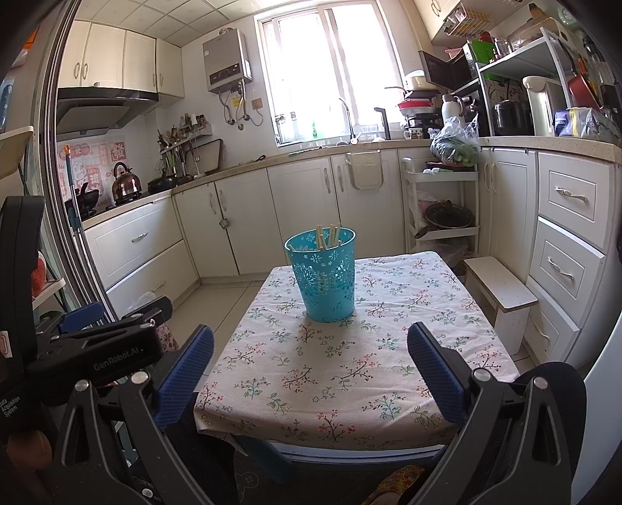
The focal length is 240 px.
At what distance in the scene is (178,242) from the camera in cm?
149.4

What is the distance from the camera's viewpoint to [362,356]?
1.172 ft

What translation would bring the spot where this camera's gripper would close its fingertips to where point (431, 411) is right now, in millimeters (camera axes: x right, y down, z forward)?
(148, 152, 97)

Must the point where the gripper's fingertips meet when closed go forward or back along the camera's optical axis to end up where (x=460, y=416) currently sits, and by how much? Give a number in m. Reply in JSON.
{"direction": "back", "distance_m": 0.071}

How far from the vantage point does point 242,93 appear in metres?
1.484

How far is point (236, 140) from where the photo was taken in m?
1.718

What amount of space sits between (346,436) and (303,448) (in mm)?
454

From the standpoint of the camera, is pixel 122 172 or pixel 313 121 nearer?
pixel 122 172

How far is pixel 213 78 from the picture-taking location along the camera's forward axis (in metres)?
1.360

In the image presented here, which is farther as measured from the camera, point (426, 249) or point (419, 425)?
point (426, 249)

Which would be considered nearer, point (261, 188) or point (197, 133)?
point (261, 188)

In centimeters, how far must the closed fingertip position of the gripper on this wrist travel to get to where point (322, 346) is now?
29.2

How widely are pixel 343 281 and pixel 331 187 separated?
0.947 metres

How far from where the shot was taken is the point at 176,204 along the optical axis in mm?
1461

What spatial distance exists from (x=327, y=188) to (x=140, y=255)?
1.164 metres

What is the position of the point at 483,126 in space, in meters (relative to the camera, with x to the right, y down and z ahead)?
(0.905, -0.704, 0.867)

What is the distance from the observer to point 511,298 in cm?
58.5

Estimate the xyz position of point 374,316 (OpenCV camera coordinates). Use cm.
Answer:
(12.4, 10.9, 45.1)

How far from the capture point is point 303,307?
0.520 meters

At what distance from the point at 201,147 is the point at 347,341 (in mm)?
1978

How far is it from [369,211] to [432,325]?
98.3cm

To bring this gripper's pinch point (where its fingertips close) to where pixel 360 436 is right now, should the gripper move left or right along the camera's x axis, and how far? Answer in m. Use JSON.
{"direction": "right", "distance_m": 0.061}

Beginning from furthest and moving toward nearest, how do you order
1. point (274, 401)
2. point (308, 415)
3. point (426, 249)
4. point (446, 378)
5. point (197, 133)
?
point (197, 133), point (426, 249), point (274, 401), point (308, 415), point (446, 378)

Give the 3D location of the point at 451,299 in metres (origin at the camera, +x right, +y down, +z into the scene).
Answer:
(0.289, 0.081, 0.427)

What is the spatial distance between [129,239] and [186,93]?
4.856ft

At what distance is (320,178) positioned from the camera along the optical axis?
1.254 m

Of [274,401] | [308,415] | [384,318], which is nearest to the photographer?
[308,415]
